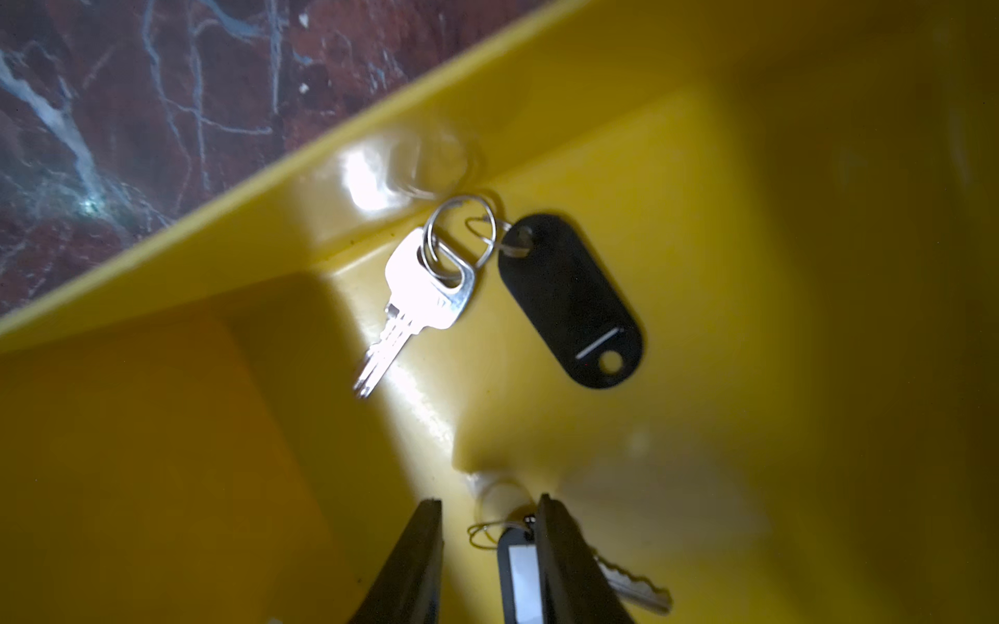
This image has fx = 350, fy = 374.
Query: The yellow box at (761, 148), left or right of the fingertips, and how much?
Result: 6.5cm to the right
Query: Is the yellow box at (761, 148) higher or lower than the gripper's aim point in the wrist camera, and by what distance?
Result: 8.3cm up
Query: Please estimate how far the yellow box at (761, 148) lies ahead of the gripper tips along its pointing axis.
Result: 3.0cm
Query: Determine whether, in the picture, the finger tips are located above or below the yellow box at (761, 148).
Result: below
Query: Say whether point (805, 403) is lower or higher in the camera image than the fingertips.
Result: higher
